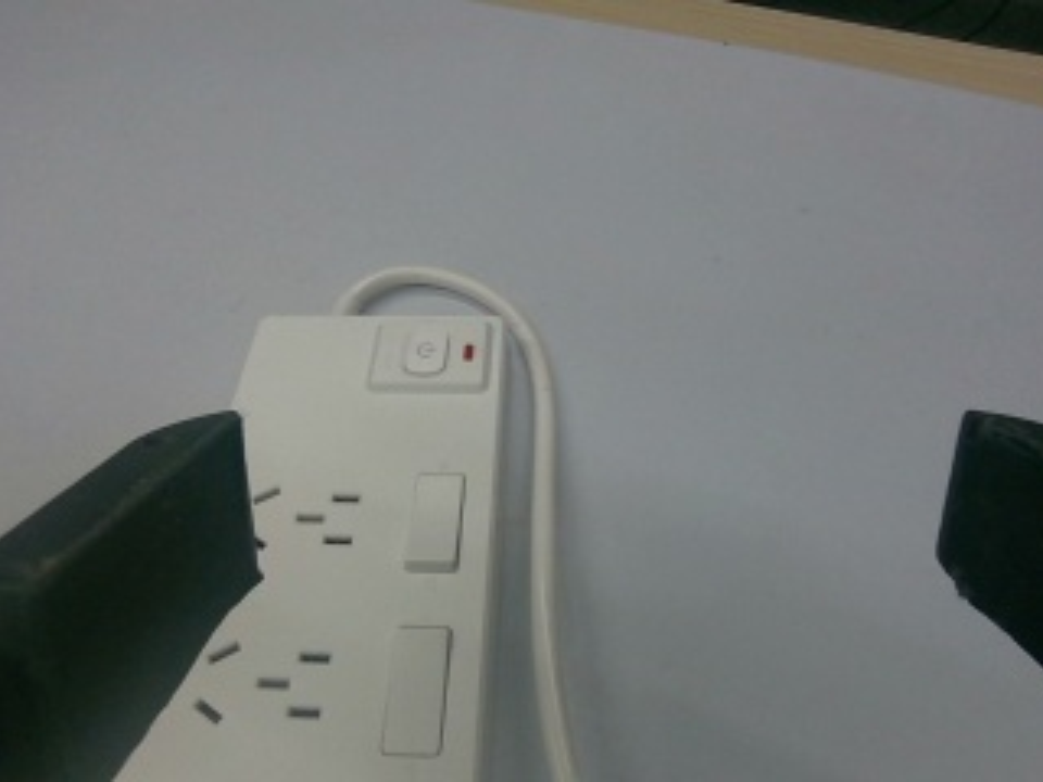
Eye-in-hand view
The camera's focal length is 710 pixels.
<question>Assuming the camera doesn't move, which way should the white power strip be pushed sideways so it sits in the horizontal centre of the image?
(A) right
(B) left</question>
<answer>(A)</answer>
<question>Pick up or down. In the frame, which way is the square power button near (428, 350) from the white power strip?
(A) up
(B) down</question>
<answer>(A)</answer>
